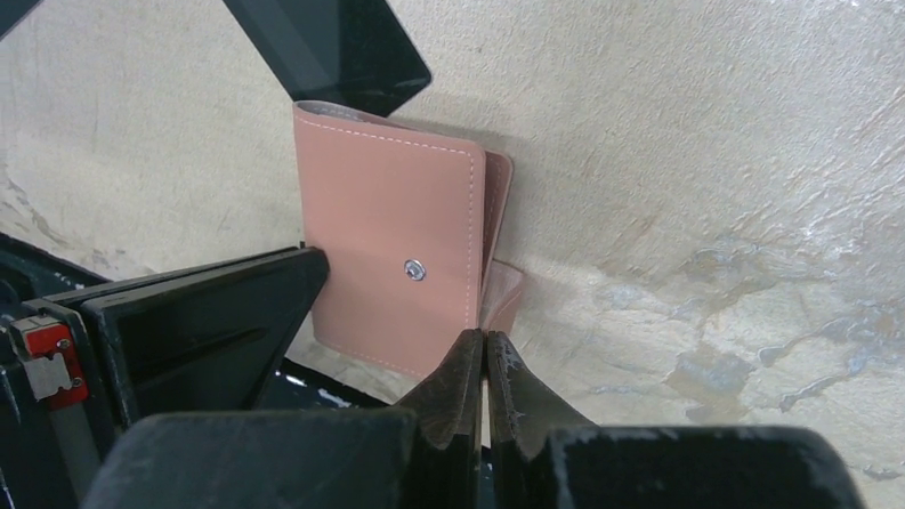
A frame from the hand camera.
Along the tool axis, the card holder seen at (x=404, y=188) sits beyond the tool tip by 4.6 centimeters.
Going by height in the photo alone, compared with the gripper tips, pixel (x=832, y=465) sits lower.
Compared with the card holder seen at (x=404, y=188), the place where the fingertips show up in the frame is lower.
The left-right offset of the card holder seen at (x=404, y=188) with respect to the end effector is 2.7 centimeters to the left.
